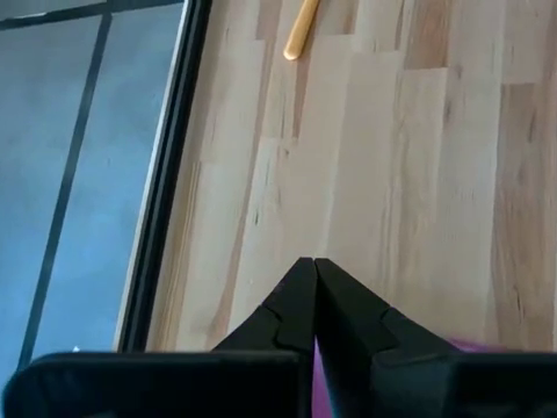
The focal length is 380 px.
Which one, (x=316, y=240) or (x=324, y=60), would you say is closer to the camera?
(x=316, y=240)

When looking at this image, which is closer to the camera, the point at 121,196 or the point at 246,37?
the point at 246,37

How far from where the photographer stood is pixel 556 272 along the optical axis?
277mm

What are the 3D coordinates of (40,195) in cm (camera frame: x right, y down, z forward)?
(-116.5, -6.5, 184.7)

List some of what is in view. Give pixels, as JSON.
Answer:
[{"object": "napkin", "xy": [469, 344]}]

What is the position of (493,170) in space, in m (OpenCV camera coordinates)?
(0.180, -0.033, 0.308)

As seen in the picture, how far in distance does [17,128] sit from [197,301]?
2152mm

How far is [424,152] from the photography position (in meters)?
0.333

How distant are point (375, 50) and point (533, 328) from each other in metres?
0.282

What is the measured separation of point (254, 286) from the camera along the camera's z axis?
0.370 metres

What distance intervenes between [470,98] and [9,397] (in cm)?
37.0

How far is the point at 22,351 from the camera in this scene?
5.535 feet

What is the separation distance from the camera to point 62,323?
5.326 ft

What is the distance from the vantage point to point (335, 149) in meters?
0.366

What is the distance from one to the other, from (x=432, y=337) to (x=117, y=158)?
70.89 inches

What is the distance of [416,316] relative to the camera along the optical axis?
0.309 metres

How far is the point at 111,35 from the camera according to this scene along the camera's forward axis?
1873 mm

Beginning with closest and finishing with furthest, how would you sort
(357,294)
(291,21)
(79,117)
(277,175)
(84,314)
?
(357,294), (277,175), (291,21), (84,314), (79,117)
